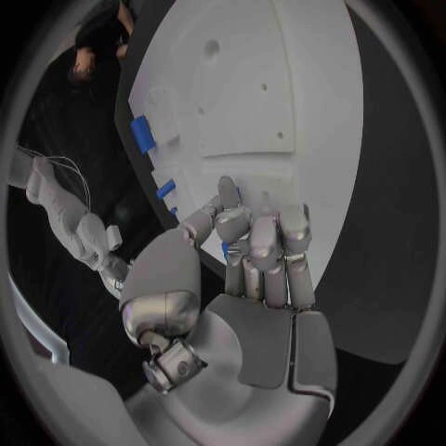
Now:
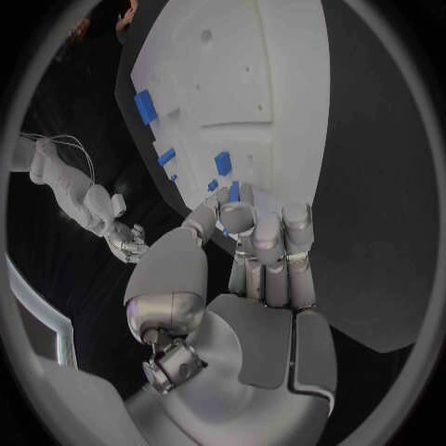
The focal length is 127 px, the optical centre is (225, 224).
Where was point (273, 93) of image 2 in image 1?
[295, 117]
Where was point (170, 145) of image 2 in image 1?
[170, 176]
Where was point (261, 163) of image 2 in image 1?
[279, 200]
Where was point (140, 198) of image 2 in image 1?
[140, 226]
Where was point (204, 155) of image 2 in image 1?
[209, 189]
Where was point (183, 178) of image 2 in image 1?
[184, 211]
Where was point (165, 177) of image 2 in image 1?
[165, 209]
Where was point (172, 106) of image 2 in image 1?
[171, 133]
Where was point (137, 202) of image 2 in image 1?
[137, 230]
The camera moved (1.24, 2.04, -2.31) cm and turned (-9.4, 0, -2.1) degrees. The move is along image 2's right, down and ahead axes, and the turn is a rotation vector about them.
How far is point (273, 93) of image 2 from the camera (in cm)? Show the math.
In image 1: (295, 117)
Lens distortion: too large to triangulate
Estimated depth ~ 8.6 cm
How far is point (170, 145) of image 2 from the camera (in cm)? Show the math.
In image 1: (170, 176)
Lens distortion: too large to triangulate
Estimated depth ~ 23.5 cm
